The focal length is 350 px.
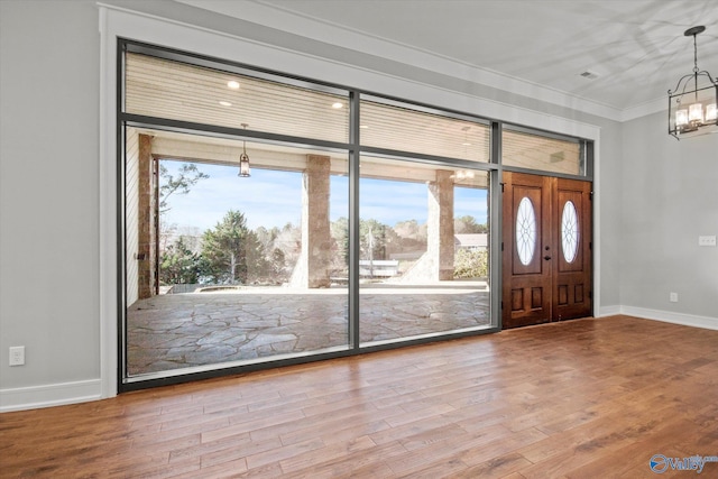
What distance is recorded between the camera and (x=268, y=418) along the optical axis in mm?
2359

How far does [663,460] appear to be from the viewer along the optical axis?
75.4 inches

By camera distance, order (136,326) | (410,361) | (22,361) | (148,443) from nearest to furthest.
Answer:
(148,443), (22,361), (136,326), (410,361)

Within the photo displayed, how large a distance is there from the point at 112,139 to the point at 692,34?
5.56m

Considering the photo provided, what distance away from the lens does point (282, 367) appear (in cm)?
335

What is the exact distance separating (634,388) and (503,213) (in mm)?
2481

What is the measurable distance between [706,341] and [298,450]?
5.04 meters

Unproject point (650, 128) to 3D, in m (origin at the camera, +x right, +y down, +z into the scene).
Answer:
(4.58, -1.75, 5.52)

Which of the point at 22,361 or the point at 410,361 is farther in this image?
the point at 410,361

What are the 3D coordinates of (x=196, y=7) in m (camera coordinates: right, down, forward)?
(-1.38, -1.97, 2.98)

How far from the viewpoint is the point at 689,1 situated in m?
3.10

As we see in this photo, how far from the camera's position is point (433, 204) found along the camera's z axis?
4.54 m

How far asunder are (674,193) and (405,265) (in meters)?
4.36

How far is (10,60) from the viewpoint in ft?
8.13

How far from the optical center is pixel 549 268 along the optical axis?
520 cm

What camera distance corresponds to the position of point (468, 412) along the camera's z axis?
2449mm

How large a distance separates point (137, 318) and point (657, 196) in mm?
7075

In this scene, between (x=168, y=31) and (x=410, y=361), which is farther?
(x=410, y=361)

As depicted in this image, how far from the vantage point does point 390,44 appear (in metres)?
3.80

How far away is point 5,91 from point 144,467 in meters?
2.69

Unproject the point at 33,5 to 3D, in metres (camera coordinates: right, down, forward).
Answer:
(-2.35, -1.69, 2.54)

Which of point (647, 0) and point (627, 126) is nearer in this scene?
point (647, 0)

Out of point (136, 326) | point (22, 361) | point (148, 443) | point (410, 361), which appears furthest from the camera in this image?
point (410, 361)
